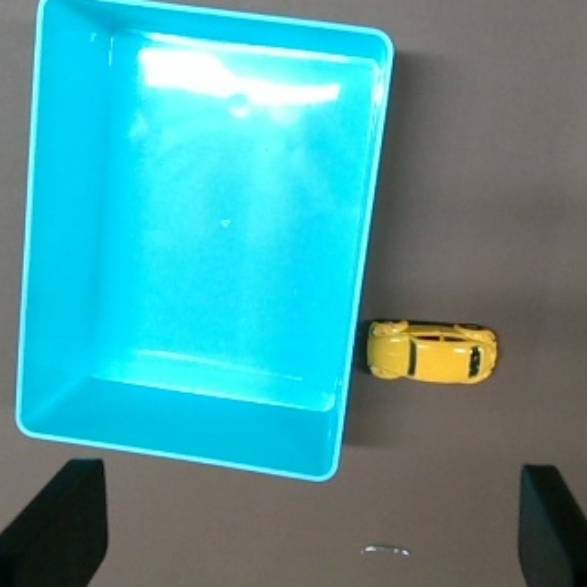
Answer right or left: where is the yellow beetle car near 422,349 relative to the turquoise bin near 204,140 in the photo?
right
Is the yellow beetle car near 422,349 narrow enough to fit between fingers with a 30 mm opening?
no
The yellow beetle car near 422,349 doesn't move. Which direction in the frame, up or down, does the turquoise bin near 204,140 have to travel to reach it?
down
